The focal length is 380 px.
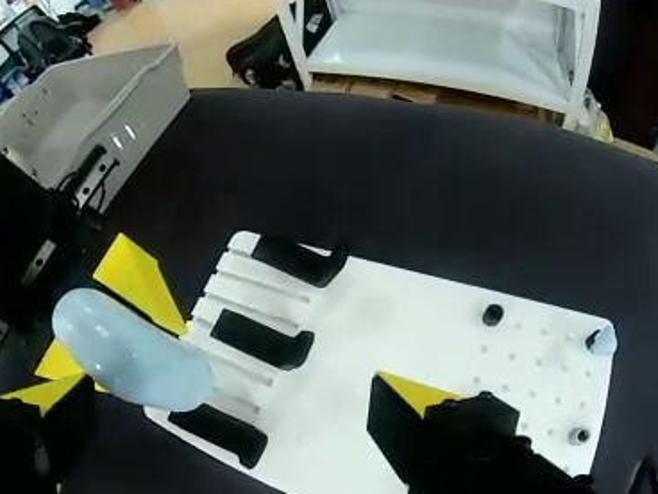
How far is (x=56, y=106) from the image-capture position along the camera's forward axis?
1.612 ft

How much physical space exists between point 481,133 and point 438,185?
0.078 metres

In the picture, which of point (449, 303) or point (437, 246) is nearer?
point (449, 303)

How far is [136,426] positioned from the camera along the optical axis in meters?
0.219

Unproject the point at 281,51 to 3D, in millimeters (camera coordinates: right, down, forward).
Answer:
(-171, -856, 1492)

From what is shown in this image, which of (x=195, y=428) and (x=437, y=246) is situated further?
(x=437, y=246)

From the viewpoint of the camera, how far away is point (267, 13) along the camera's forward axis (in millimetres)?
2135

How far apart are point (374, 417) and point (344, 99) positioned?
0.323 meters

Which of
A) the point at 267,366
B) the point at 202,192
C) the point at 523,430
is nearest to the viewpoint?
the point at 523,430

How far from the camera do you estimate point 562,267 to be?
9.33 inches

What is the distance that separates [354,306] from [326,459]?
3.85 inches

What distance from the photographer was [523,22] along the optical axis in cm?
131.3

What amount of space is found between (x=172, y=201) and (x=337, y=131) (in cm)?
16.7

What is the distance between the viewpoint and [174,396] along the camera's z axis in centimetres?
10.5

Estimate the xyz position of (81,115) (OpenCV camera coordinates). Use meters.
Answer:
(-0.384, -0.216, 0.483)

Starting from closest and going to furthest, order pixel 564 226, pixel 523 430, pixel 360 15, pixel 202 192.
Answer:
pixel 523 430
pixel 564 226
pixel 202 192
pixel 360 15

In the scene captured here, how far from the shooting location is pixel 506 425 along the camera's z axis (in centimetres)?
7.8

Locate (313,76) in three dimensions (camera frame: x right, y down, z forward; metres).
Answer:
(-0.040, -0.748, 1.550)

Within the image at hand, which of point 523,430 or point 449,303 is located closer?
point 523,430

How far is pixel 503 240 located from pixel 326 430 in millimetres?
176

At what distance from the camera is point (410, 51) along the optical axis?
1.382 meters

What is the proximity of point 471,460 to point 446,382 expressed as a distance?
14.8 centimetres

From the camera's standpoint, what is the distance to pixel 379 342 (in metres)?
0.229
